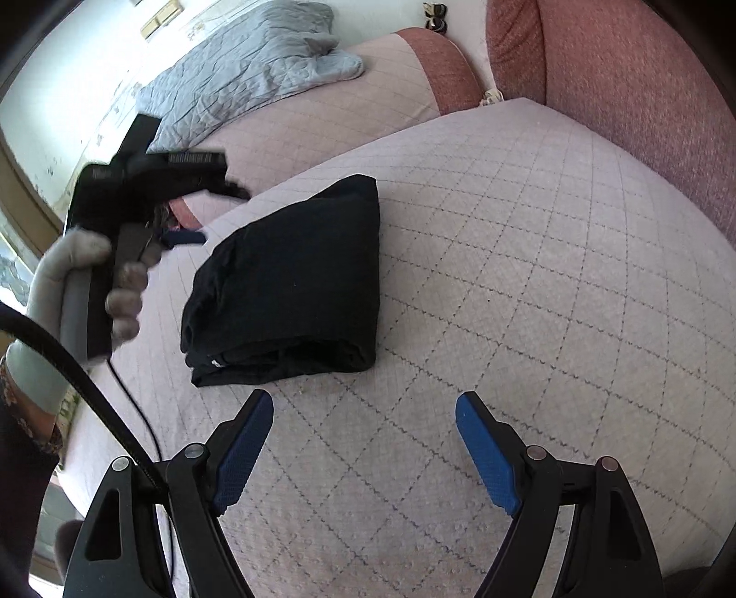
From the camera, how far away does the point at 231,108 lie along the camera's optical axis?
43.4cm

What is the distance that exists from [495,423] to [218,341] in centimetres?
18.3

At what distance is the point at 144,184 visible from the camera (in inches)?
5.41

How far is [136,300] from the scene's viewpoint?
148mm

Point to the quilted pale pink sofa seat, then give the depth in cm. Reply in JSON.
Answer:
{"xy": [506, 276], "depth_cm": 17.2}

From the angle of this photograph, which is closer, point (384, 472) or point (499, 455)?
point (499, 455)

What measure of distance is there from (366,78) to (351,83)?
3.1 centimetres

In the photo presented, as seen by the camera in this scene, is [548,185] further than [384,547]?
Yes

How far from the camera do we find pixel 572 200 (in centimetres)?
18.5

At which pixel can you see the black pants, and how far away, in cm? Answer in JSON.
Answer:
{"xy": [295, 285], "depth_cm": 18.3}

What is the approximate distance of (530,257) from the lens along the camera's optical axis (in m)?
0.172

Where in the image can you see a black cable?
[92,391]

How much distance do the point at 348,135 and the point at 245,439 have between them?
0.563 metres

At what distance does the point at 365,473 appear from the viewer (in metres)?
0.135

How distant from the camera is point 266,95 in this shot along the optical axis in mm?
416

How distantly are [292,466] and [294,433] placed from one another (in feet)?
0.076

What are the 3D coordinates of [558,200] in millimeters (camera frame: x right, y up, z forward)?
(172, 102, 192)

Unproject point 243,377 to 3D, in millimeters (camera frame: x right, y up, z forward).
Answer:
(-97, -50, 211)

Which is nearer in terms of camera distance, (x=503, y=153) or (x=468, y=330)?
(x=468, y=330)

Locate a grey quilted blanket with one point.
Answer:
(249, 65)

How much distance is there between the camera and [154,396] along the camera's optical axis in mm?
265
